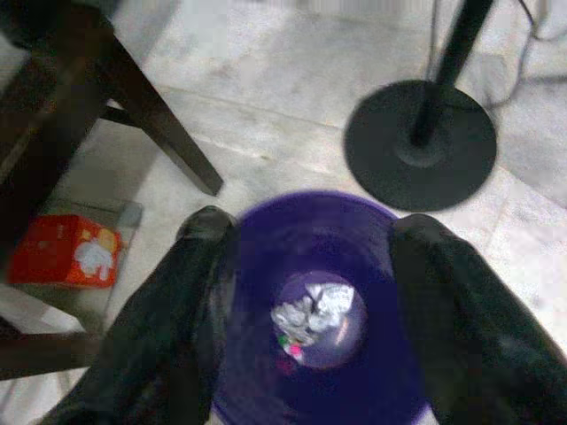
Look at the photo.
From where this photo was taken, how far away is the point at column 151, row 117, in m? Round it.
0.46 metres or so.
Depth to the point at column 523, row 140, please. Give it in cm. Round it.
It's roughly 67 centimetres from the lens.
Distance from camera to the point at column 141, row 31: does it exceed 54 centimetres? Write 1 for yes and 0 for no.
1
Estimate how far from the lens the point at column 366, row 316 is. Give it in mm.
Looks like 606 millimetres.
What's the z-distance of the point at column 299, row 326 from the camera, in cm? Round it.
Looks like 60 centimetres.
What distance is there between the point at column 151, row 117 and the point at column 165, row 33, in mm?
Around 505 millimetres, point to point.
